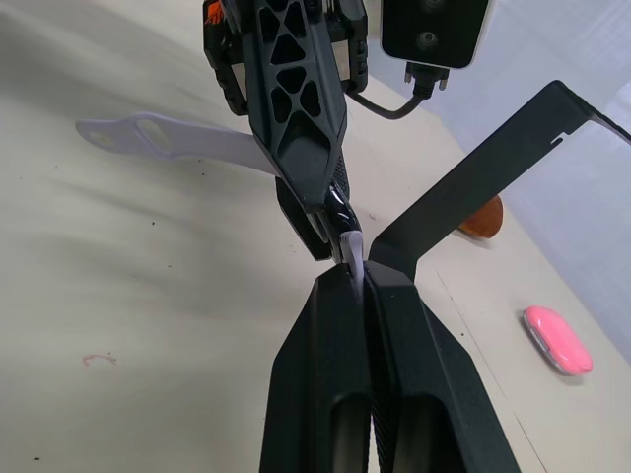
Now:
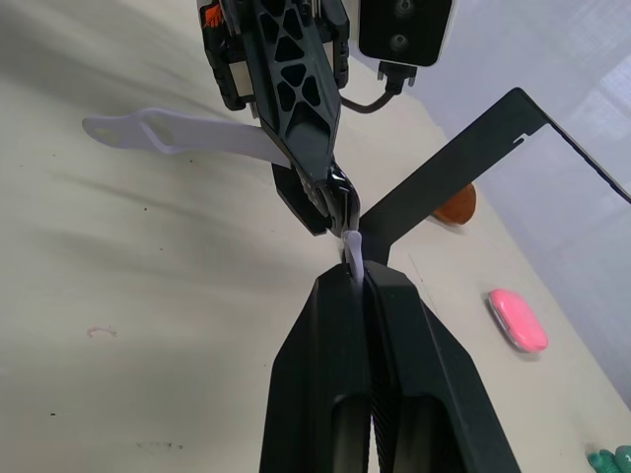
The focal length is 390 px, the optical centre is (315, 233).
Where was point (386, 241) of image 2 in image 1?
[412, 256]
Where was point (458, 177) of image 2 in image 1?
[486, 186]
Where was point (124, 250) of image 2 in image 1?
[126, 266]
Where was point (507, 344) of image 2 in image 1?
[547, 366]
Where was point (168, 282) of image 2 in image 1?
[173, 300]
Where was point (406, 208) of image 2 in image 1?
[432, 219]
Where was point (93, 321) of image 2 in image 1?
[86, 345]
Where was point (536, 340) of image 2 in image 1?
[579, 361]
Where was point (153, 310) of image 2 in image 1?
[155, 332]
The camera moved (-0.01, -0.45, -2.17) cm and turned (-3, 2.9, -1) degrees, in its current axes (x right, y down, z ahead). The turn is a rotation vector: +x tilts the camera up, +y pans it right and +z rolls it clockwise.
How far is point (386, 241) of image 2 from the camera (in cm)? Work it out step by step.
Same point in image 1: (412, 256)
Lens distortion: small
Corrected for the turn = (412, 256) rotated by (3, -2.9, 1) degrees = (391, 237)
Parallax in x = 391 - 386 = 5 px, too small to triangulate
Estimated depth ≈ 37.3 cm
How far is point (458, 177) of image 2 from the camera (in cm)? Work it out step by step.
Same point in image 1: (486, 186)
Lens distortion: small
Corrected for the turn = (486, 186) rotated by (3, -2.9, 1) degrees = (465, 169)
Parallax in y = 169 - 177 = -8 px, too small to triangulate
Estimated depth ≈ 31.7 cm
